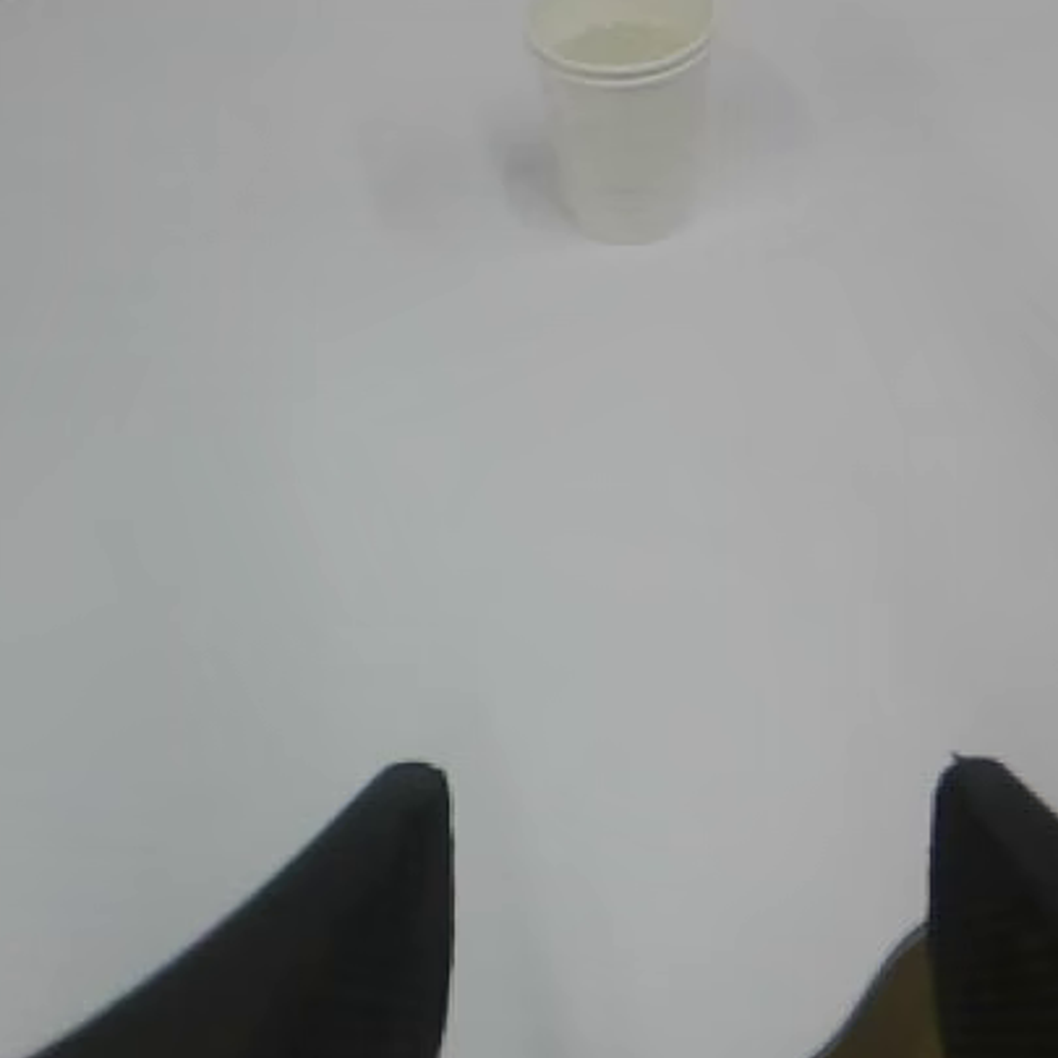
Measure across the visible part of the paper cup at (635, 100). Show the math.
Real size ≈ 5.6 cm
Edge pixels: (547, 100), (704, 100)
Size in the image = 704 − 547 = 157 px
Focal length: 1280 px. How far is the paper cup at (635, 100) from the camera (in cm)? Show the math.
Distance = focal length × real size / size in the image = 1280 × 5.6 / 157 = 45.7 cm
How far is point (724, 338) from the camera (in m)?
0.465
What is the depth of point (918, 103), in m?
0.546
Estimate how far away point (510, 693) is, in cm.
37.8
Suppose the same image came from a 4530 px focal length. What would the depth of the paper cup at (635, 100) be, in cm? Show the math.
Distance = focal length × real size / size in the image = 4530 × 5.6 / 157 = 161.6 cm
